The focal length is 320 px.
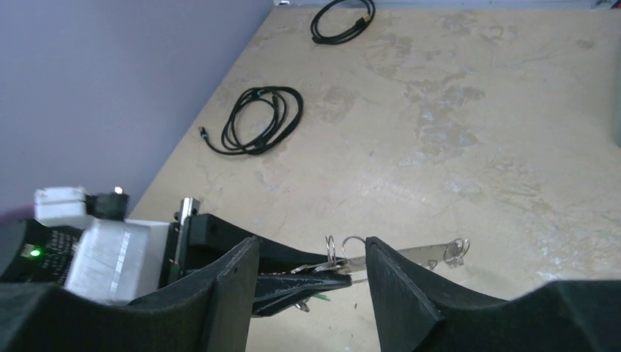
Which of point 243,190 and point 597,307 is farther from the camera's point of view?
point 243,190

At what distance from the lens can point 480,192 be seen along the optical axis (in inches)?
16.89

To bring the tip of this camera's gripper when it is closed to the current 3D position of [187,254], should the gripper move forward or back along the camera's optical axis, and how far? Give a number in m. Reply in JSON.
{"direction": "forward", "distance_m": 0.045}

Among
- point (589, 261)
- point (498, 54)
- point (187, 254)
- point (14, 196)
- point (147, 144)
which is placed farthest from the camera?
point (147, 144)

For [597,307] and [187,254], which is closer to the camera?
[597,307]

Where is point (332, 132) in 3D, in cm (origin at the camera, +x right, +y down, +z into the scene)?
(2.8, -8.7, 58.1)

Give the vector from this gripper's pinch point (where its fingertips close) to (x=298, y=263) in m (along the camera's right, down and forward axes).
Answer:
(-0.011, 0.035, 0.085)

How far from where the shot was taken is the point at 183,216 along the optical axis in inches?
8.35

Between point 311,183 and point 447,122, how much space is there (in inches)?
9.42

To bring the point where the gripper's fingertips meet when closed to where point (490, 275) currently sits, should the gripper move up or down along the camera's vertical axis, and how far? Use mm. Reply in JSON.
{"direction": "down", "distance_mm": 89}

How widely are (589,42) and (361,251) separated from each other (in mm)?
449

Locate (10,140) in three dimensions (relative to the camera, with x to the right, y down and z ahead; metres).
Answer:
(-0.531, -0.069, 0.546)

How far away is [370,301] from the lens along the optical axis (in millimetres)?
426

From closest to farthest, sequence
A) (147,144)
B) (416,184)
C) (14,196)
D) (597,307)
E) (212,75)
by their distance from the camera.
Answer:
(597,307)
(416,184)
(14,196)
(147,144)
(212,75)

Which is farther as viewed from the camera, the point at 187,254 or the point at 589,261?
the point at 589,261

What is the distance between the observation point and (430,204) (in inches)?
17.69

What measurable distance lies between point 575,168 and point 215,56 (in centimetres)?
77.0

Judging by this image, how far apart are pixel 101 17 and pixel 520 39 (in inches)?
29.36

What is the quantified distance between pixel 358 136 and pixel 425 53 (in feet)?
0.649

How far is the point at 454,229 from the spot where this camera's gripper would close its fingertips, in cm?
33.3

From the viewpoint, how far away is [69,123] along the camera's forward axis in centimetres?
60.3

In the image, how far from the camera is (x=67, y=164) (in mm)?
621

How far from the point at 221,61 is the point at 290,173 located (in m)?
0.429

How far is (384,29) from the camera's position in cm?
64.6

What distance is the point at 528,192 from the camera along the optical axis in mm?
404

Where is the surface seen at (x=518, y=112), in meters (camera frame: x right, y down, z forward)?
(0.292, -0.098, 0.455)

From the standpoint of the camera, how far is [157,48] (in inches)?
27.16
